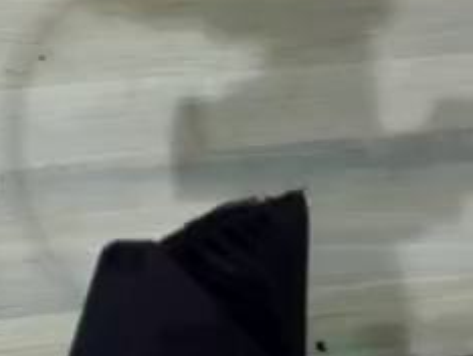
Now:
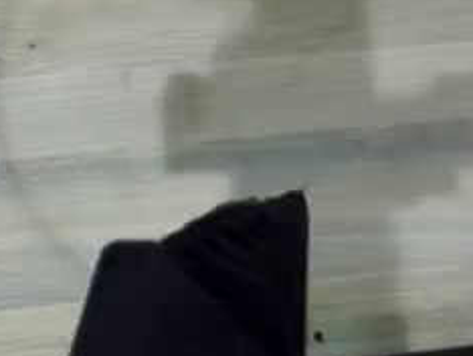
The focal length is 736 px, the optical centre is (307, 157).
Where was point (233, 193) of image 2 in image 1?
[233, 194]
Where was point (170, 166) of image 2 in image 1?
[175, 176]
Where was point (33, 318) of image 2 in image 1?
[38, 326]
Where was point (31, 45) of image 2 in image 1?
[41, 57]
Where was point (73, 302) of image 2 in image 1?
[77, 308]
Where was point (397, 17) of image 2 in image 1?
[395, 29]
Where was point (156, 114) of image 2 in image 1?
[162, 124]
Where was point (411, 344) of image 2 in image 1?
[412, 355]
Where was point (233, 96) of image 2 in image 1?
[236, 106]
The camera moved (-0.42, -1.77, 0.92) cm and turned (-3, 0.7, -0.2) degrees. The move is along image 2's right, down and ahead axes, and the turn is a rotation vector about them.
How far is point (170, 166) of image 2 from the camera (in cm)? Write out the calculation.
In image 1: (175, 176)
Lens distortion: small
Corrected for the turn = (175, 176) rotated by (3, -0.7, 0.2) degrees = (166, 137)
Disparity in y = 137 - 166 = -29 px
Pixels from centre = 137 - 157 = -20 px
Depth = (focal length * move down - pixels from centre * move ahead) / disparity = (736 * (-1.77) - (-20) * 0.92) / (-29) = (-1302.72 - (-18.4)) / (-29) = -1284.32 / (-29) = 44.3 cm
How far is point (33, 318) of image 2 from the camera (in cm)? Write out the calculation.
In image 1: (38, 326)
Lens distortion: small
Corrected for the turn = (38, 326) rotated by (3, -0.7, 0.2) degrees = (30, 286)
Disparity in y = 286 - 318 = -32 px
Pixels from centre = 286 - 157 = 129 px
Depth = (focal length * move down - pixels from centre * move ahead) / disparity = (736 * (-1.77) - 129 * 0.92) / (-32) = (-1302.72 - 118.68) / (-32) = -1421.4 / (-32) = 44.4 cm
